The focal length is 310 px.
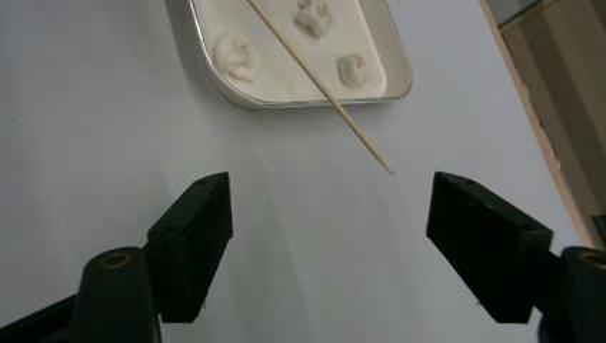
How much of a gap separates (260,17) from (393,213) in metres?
0.144

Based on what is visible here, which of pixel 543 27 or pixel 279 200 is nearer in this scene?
pixel 279 200

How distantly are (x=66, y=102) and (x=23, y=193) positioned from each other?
0.037m

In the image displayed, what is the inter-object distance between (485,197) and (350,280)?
101 mm

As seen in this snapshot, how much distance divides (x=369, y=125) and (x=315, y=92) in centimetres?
4.7

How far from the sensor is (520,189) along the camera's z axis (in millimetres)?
303

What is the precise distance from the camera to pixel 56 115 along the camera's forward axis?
4.53 inches

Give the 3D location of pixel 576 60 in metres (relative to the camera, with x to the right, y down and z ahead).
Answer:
(1.019, -0.410, 1.147)

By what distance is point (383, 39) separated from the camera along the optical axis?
0.229m

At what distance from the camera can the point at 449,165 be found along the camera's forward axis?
24.7cm

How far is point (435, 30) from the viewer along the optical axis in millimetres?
301

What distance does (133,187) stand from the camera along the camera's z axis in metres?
0.122

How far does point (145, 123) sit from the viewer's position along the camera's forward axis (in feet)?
0.431

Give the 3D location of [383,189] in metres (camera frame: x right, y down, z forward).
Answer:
(0.052, 0.012, 0.198)

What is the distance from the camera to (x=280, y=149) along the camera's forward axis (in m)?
0.165

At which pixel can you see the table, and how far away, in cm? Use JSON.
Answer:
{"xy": [87, 129], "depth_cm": 11.9}

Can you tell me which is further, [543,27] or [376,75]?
[543,27]

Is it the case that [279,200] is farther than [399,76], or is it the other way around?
[399,76]
